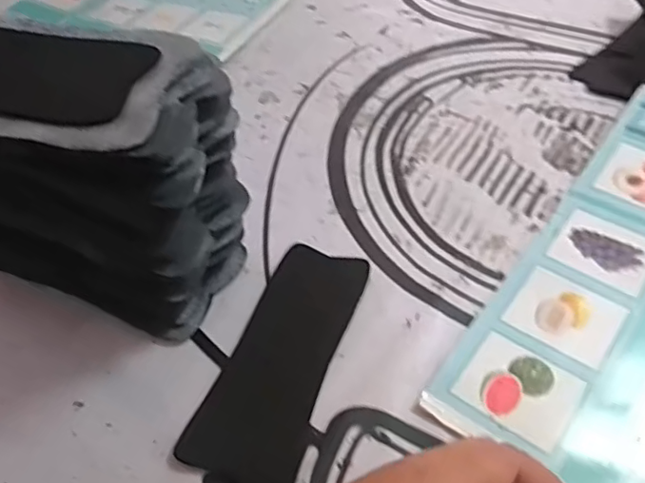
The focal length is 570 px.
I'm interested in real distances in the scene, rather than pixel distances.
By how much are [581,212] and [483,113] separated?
143 mm

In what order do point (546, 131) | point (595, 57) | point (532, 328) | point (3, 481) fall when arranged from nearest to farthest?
point (3, 481)
point (532, 328)
point (546, 131)
point (595, 57)

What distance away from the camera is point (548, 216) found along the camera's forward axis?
0.48 meters

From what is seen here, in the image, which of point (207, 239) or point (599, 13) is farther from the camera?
point (599, 13)

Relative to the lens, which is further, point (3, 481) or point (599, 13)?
point (599, 13)

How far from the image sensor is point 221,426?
0.35 meters

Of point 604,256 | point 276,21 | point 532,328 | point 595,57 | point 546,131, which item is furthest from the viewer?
point 276,21

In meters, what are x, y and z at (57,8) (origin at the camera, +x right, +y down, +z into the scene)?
(-0.343, -0.297, 0.728)

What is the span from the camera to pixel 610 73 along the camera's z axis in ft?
1.97

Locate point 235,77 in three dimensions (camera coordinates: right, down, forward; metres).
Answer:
(-0.093, -0.166, 0.596)

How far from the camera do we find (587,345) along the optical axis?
1.325ft

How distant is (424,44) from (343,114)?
6.13 inches

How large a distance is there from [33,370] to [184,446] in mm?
131

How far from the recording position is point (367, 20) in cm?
68.2

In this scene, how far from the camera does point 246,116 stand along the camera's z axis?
559mm

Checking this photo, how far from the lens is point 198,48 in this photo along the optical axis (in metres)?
0.31

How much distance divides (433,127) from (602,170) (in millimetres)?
144

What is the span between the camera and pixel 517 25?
691 mm

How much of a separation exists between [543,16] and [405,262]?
41.2cm

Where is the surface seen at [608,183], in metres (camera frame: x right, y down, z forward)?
(0.227, -0.044, 0.501)

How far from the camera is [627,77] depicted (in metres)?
0.59

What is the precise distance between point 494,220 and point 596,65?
0.24 metres

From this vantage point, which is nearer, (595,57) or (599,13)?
(595,57)
